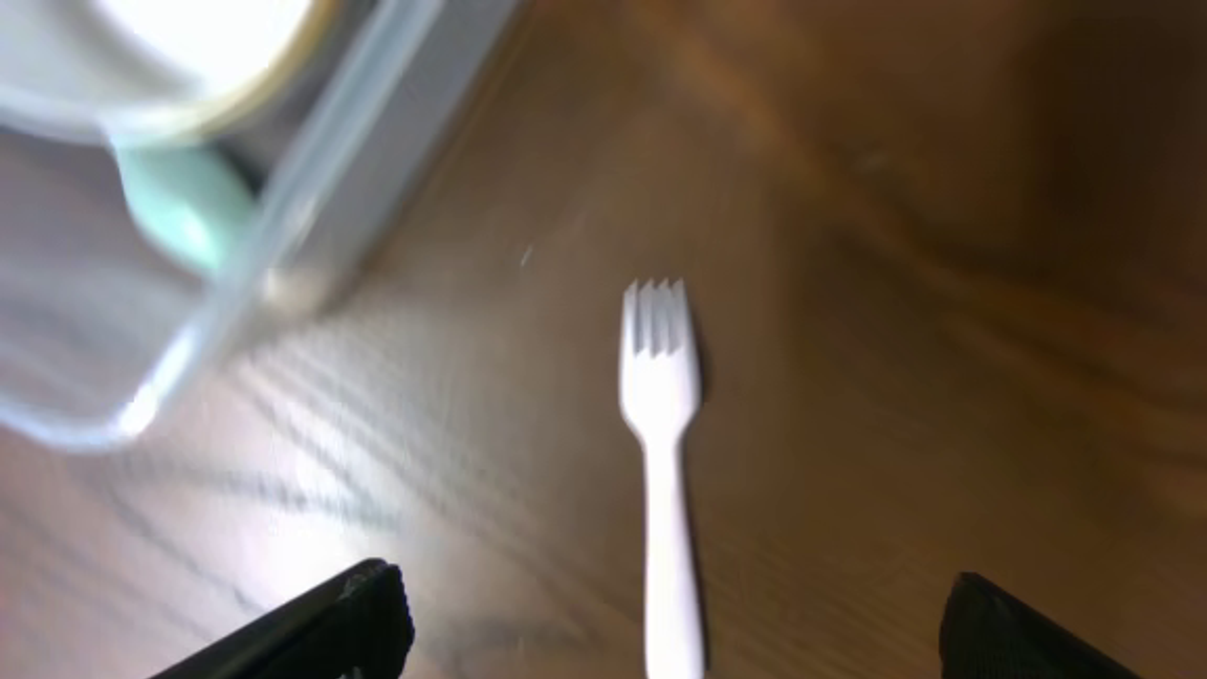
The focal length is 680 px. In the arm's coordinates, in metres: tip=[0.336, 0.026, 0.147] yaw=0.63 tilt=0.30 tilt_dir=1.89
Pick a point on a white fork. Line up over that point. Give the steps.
White fork: at (659, 359)
Going straight down, the gripper lands at: (626, 415)
Offset right in the image ≈ 0.011 m
Offset up in the image ≈ 0.019 m
Image right, in the arm's axes = (cos(yaw), sin(yaw)) = (cos(0.63), sin(0.63)) = (0.808, 0.589)
Image up, in the arm's axes = (-sin(yaw), cos(yaw)) = (-0.589, 0.808)
Move = offset right × image right + offset up × image up = 0.011 × (0.808, 0.589) + 0.019 × (-0.589, 0.808) = (-0.002, 0.022) m
Target = tip + move = (0.336, 0.026) + (-0.002, 0.022) = (0.334, 0.048) m
Length of the move = √((-0.002)² + 0.022²) = 0.022 m
Lined up to begin with (within 0.02 m)? 0.022 ≥ 0.02, so no
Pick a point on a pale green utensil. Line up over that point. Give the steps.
Pale green utensil: at (189, 195)
Going straight down, the gripper lands at: (626, 415)
Offset right in the image ≈ -0.142 m
Offset up in the image ≈ 0.072 m
Image right, in the arm's axes = (cos(yaw), sin(yaw)) = (cos(0.63), sin(0.63)) = (0.808, 0.589)
Image up, in the arm's axes = (-sin(yaw), cos(yaw)) = (-0.589, 0.808)
Move = offset right × image right + offset up × image up = -0.142 × (0.808, 0.589) + 0.072 × (-0.589, 0.808) = (-0.157, -0.025) m
Target = tip + move = (0.336, 0.026) + (-0.157, -0.025) = (0.179, 0.001) m
Length of the move = √((-0.157)² + (-0.025)²) = 0.159 m
Lined up to begin with (within 0.02 m)? 0.159 ≥ 0.02, so no
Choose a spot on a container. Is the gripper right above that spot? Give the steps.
Container: at (118, 323)
Going straight down, the gripper lands at: (626, 415)
Offset right in the image ≈ -0.174 m
Offset up in the image ≈ 0.030 m
Image right, in the arm's axes = (cos(yaw), sin(yaw)) = (cos(0.63), sin(0.63)) = (0.808, 0.589)
Image up, in the arm's axes = (-sin(yaw), cos(yaw)) = (-0.589, 0.808)
Move = offset right × image right + offset up × image up = -0.174 × (0.808, 0.589) + 0.030 × (-0.589, 0.808) = (-0.158, -0.078) m
Target = tip + move = (0.336, 0.026) + (-0.158, -0.078) = (0.178, -0.052) m
Length of the move = √((-0.158)² + (-0.078)²) = 0.176 m
Lined up (within 0.02 m)? 0.176 ≥ 0.02, so no
